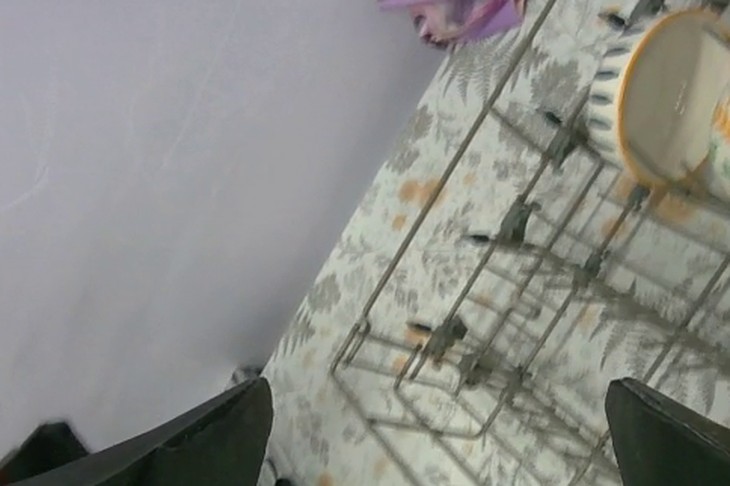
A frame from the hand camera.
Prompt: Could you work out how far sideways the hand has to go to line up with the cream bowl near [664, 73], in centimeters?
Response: Right: 14.1 cm

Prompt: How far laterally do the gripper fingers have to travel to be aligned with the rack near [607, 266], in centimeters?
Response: Right: 13.8 cm

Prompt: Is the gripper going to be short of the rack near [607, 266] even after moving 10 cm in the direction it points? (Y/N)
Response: Y

